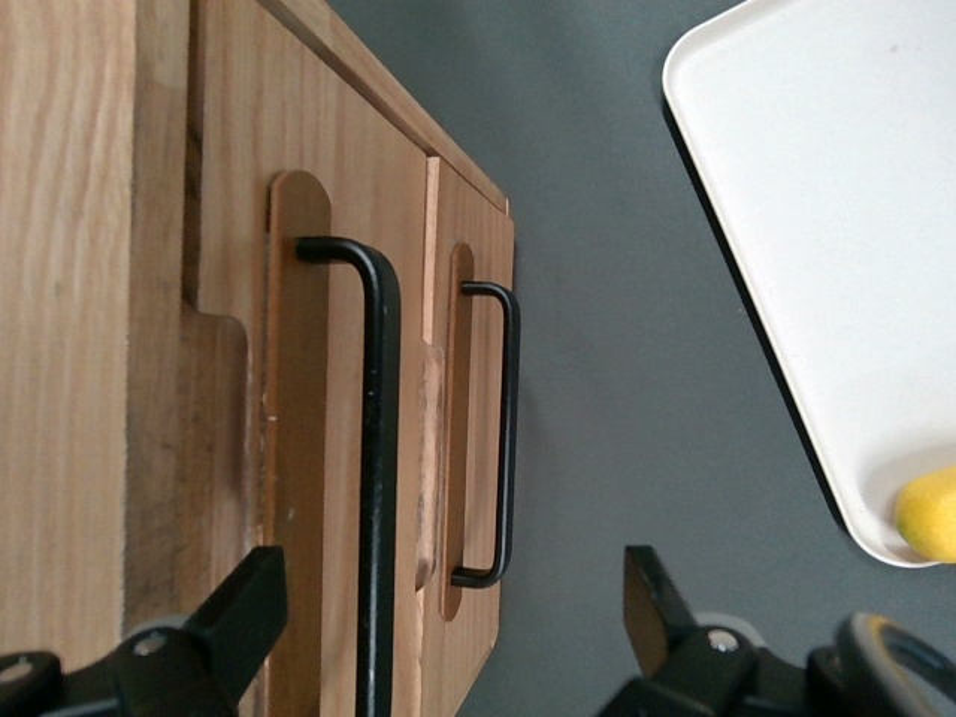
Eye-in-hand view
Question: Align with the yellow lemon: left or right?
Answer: right

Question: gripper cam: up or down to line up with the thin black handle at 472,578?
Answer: down

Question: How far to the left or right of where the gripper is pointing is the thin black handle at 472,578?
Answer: right 2mm

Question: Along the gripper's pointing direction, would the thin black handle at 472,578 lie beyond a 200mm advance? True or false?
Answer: false

